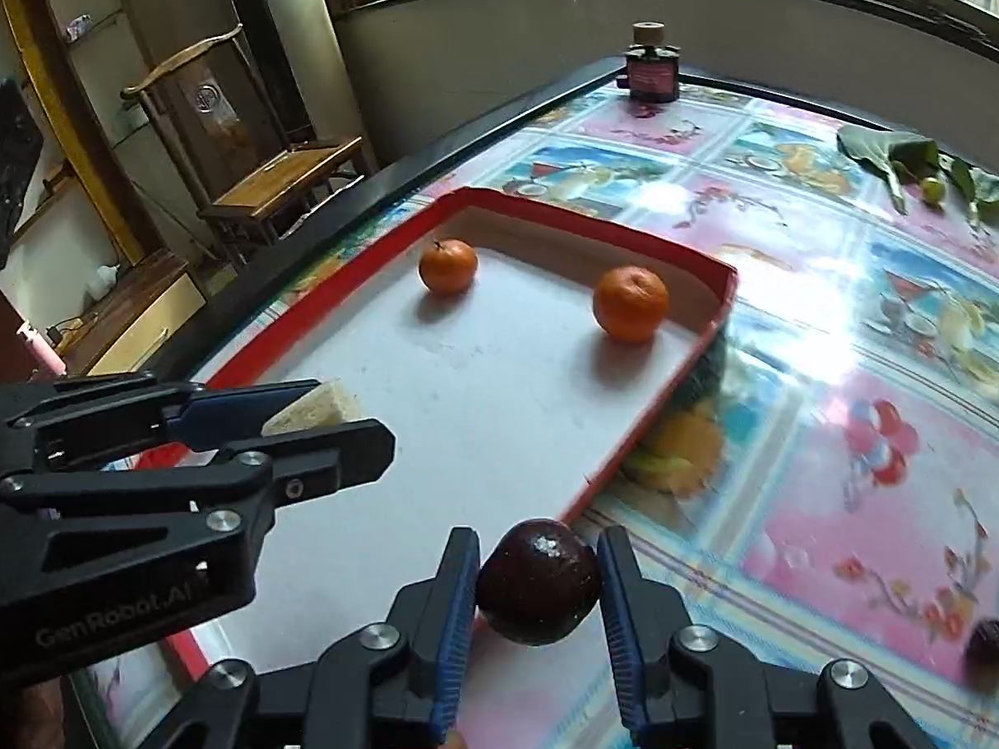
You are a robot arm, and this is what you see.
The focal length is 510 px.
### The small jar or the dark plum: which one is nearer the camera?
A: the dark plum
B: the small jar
A

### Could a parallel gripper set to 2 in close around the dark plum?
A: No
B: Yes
B

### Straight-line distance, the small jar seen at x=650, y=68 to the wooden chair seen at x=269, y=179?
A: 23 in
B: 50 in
B

